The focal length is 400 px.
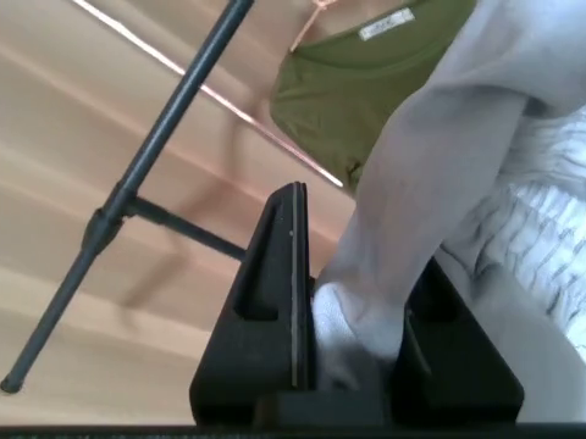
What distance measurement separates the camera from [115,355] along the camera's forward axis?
69.5 cm

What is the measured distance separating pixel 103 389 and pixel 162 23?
2.050ft

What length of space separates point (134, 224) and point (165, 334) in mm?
224

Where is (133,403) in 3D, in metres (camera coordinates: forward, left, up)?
(0.758, 0.304, -0.351)

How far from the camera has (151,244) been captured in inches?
25.24

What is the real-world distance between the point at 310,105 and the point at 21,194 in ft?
1.307

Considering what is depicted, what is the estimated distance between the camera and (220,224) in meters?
0.695

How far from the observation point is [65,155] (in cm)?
54.3

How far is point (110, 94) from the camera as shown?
0.530 m

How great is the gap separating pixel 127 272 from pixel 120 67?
1.035ft

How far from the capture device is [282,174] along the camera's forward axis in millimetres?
690

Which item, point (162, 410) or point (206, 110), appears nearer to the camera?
point (206, 110)

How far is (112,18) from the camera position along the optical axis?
19.76 inches

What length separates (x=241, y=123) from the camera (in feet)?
2.017

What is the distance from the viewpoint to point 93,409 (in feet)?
2.383

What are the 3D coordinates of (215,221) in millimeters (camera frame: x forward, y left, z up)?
(687, 133, -3)

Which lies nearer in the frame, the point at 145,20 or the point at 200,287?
the point at 145,20

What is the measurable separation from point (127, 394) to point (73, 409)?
3.51 inches

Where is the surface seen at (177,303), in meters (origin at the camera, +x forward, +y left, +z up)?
(0.707, 0.204, -0.148)

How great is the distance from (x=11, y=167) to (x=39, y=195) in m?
0.047
